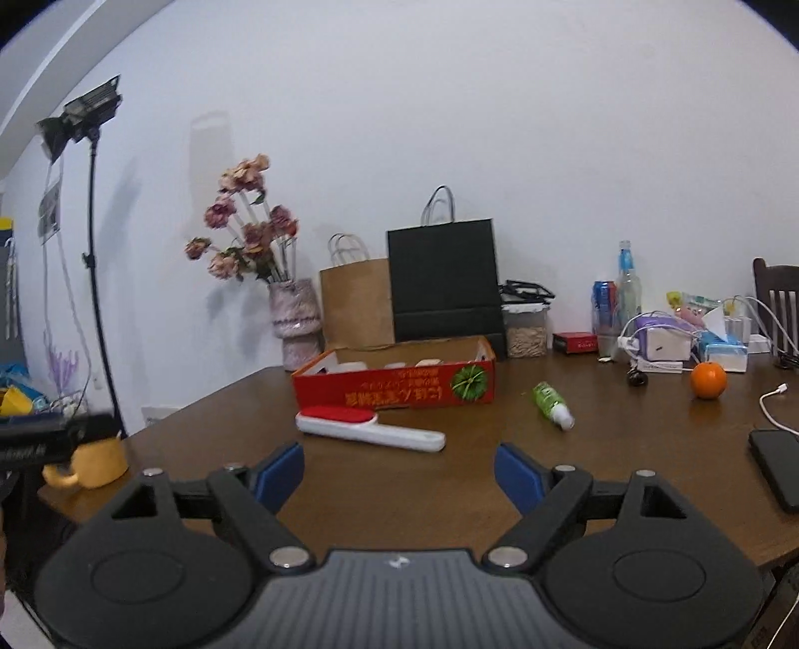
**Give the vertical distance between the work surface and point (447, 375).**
Around 5.1 centimetres.

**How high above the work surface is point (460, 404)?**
Around 0.0 centimetres.

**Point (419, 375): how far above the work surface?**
Around 5.4 centimetres.

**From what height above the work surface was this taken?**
Around 20.3 centimetres.

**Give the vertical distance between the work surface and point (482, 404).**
Around 0.0 centimetres.

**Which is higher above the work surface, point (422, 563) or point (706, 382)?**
Point (422, 563).

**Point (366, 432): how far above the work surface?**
Around 2.0 centimetres.

